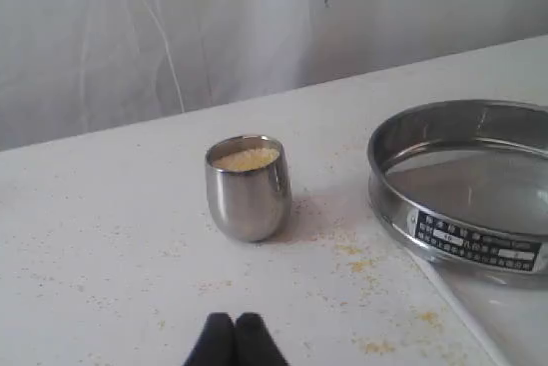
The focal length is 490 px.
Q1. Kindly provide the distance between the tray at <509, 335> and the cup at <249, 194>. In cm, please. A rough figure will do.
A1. In the real scene, the tray at <509, 335> and the cup at <249, 194> are separated by 20 centimeters, point to point.

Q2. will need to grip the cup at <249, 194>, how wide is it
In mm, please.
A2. For the cup at <249, 194>, the width is 69 millimeters.

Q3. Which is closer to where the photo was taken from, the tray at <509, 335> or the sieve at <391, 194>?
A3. Between the tray at <509, 335> and the sieve at <391, 194>, the lens is nearest to the tray.

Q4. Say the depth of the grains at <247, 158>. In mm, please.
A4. In this image, the depth of the grains at <247, 158> is roughly 418 millimeters.

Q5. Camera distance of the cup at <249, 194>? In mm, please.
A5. Along the camera's viewing axis, the cup at <249, 194> is 386 millimeters out.

